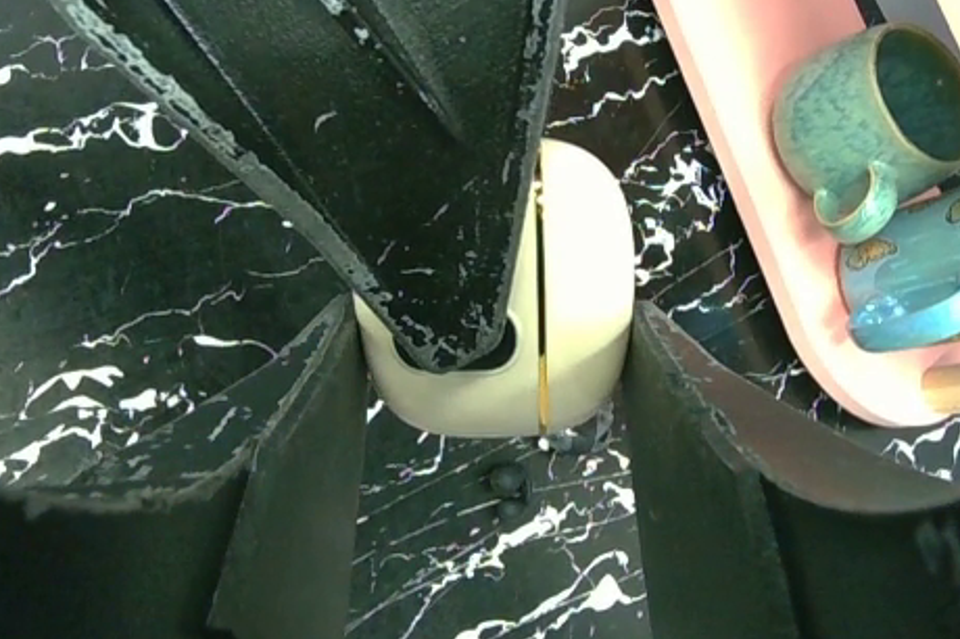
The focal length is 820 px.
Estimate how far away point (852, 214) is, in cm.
44.5
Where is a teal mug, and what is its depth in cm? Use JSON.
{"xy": [877, 117], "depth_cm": 44.5}
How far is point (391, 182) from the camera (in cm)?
10.7
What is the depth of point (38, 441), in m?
0.325
